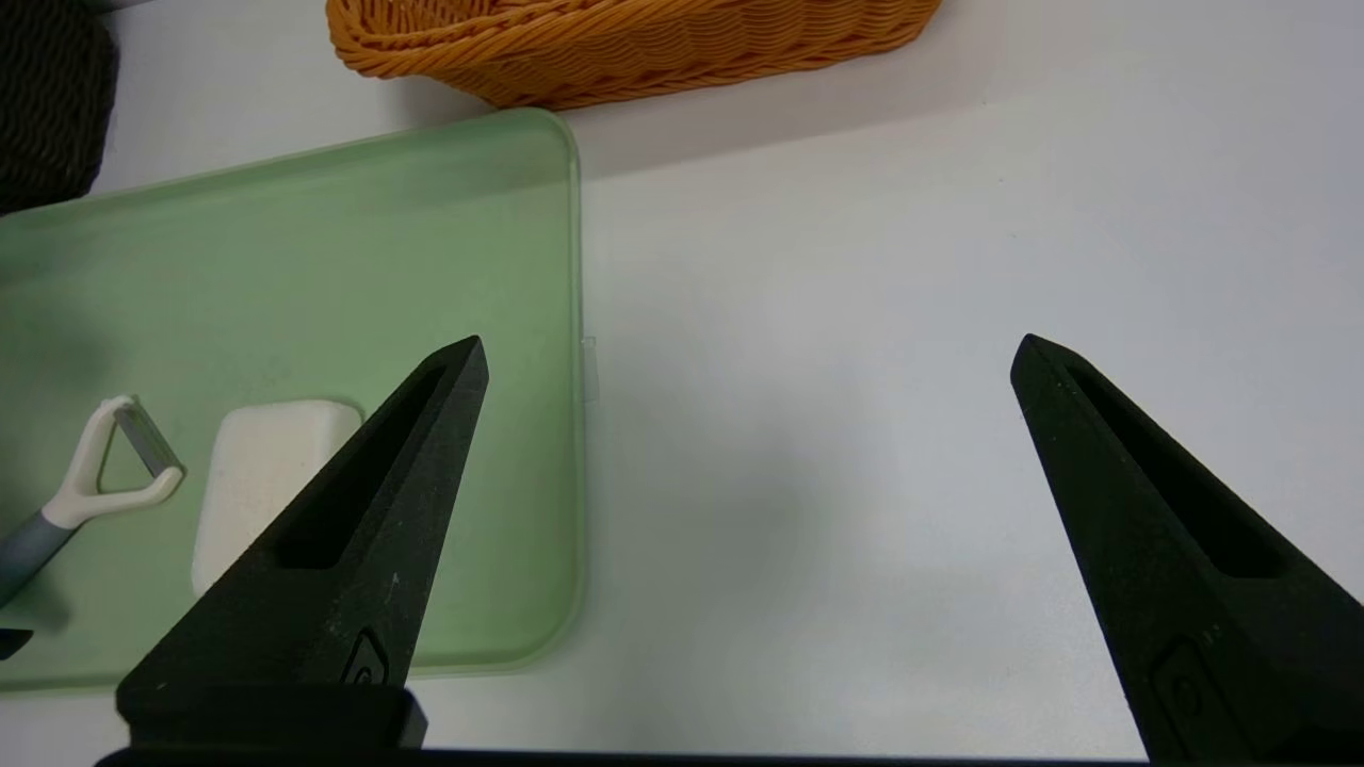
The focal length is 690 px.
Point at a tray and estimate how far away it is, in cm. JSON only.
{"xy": [262, 283], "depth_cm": 36.8}
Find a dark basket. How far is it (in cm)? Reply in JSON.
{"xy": [59, 60], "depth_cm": 40.3}
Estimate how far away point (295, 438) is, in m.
0.301
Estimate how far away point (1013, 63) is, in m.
0.323
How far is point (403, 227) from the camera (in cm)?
36.1
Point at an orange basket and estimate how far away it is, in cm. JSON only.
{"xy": [556, 54], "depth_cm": 30.1}
